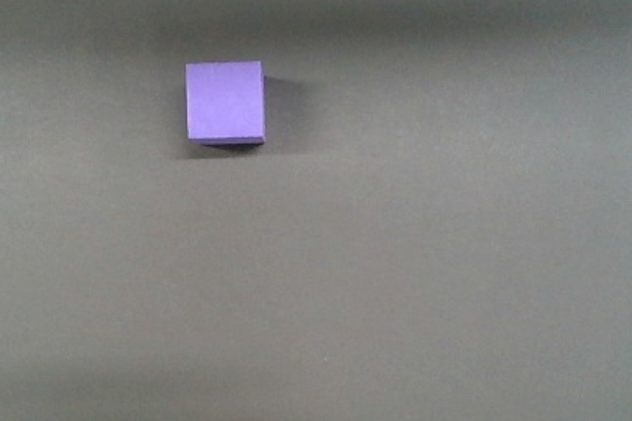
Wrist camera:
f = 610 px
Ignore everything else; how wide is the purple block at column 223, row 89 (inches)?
About 2.4 inches across.
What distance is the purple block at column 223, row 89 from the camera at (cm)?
48.4 centimeters or so.
